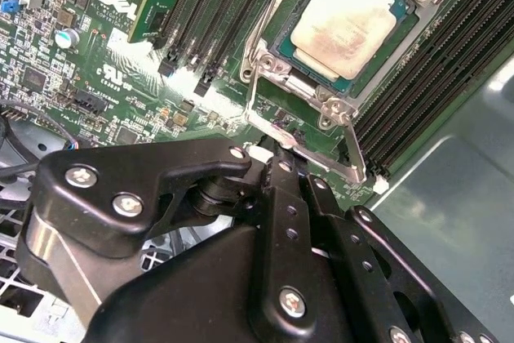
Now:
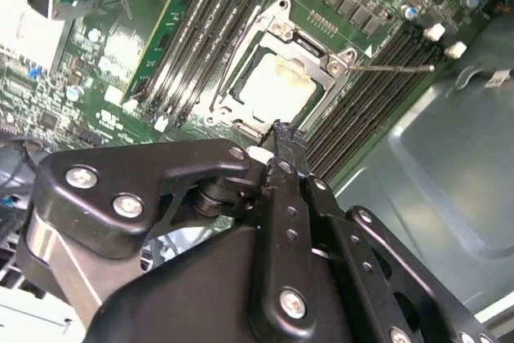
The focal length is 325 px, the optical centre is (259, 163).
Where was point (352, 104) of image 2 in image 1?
[438, 48]
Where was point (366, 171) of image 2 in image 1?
[451, 140]
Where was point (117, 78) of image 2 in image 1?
[124, 17]
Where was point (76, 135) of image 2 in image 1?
[71, 99]
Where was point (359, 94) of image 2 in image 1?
[450, 32]
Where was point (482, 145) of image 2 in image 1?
out of view
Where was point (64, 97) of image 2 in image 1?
[52, 46]
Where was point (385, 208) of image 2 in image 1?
[500, 184]
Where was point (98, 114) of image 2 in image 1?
[99, 70]
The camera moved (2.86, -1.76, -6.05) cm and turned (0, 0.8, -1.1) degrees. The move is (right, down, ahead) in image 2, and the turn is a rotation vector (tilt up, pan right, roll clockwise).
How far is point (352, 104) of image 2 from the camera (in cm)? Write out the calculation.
In image 1: (438, 48)
Lens distortion: small
Corrected for the turn = (438, 48) rotated by (0, -0.8, 1.1) degrees = (434, 52)
Disparity in x = 434 - 352 = 82 px
Pixels from centre = 434 - 259 = 175 px
Depth = (focal length * move right - pixels from centre * move ahead) / disparity = (325 * 2.86 - 175 * (-6.05)) / 82 = (929.5 - (-1058.75)) / 82 = 1988.25 / 82 = 24.2 cm
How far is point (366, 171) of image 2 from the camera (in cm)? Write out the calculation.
In image 1: (451, 140)
Lens distortion: small
Corrected for the turn = (451, 140) rotated by (0, -0.8, 1.1) degrees = (445, 144)
Disparity in x = 445 - 366 = 79 px
Pixels from centre = 445 - 259 = 186 px
Depth = (focal length * move right - pixels from centre * move ahead) / disparity = (325 * 2.86 - 186 * (-6.05)) / 79 = (929.5 - (-1125.3)) / 79 = 2054.8 / 79 = 26.0 cm
